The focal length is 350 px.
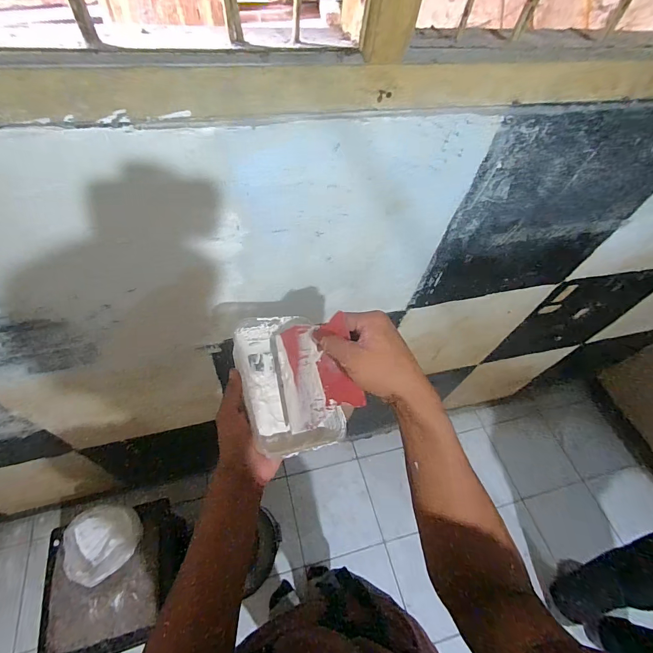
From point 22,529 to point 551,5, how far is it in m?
3.302

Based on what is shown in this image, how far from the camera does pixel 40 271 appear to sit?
1.346ft

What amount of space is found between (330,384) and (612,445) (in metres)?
1.765

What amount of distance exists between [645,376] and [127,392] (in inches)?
70.61

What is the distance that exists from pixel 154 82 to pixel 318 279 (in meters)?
0.340

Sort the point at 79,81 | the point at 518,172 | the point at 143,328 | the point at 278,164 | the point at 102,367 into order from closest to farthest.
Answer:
1. the point at 79,81
2. the point at 278,164
3. the point at 518,172
4. the point at 143,328
5. the point at 102,367

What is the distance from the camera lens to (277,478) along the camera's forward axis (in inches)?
52.91

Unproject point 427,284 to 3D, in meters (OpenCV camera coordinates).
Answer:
(0.190, -0.082, 0.686)

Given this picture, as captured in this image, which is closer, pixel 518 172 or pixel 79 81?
pixel 79 81

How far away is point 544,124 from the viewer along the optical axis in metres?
0.458

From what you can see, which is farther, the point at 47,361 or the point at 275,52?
the point at 47,361

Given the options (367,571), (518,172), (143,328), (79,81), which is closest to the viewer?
(79,81)

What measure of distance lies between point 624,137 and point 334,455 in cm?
126.4

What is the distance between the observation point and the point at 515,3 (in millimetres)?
1688

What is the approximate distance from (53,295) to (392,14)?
1.633 feet

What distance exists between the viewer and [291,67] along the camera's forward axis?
0.323 m

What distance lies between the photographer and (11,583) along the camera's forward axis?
3.501ft

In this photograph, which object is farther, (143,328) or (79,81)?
(143,328)

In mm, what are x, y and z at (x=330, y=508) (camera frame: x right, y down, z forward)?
(8, 680, 1328)

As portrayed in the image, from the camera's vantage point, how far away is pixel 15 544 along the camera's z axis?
3.621 feet

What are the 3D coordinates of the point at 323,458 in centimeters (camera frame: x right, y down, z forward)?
(-1.9, 52.7, 141.2)

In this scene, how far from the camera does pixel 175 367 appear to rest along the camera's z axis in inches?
27.77

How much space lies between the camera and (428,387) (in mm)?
352
